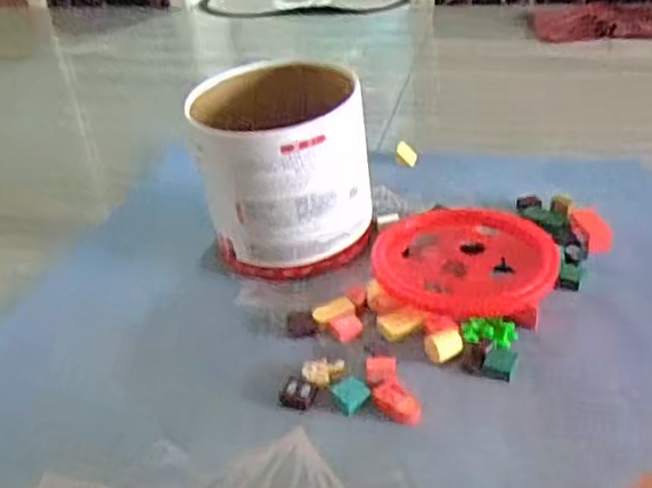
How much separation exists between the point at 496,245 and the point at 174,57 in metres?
1.154

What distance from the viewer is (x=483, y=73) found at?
4.879 ft

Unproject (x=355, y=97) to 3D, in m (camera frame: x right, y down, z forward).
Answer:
(0.035, -0.175, 0.823)

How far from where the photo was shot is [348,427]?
0.669 m

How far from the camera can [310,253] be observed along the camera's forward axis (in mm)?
861

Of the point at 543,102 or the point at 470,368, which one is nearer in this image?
the point at 470,368

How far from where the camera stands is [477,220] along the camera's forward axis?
35.34 inches

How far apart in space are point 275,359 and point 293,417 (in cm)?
8.5

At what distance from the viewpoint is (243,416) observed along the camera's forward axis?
0.697 metres

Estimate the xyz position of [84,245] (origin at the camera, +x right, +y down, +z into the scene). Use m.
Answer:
(-0.354, 0.003, 1.009)

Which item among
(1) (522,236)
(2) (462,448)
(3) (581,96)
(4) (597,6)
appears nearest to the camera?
(2) (462,448)

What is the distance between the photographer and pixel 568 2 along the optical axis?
5.783ft

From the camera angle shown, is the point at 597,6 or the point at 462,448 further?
the point at 597,6

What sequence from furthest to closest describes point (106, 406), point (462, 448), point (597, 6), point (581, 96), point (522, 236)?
point (597, 6) > point (581, 96) > point (522, 236) > point (106, 406) > point (462, 448)

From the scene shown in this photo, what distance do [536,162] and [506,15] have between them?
35.75 inches

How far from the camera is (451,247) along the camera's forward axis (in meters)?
0.856

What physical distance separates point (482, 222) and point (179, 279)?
1.333 ft

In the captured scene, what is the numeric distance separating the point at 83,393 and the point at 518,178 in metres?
0.697

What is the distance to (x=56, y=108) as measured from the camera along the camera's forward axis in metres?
1.764

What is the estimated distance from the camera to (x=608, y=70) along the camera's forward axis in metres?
1.434

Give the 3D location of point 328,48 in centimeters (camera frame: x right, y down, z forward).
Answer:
(0.7, -49.5, 174.2)

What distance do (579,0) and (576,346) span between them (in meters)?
1.315

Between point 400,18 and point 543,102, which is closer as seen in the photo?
point 543,102
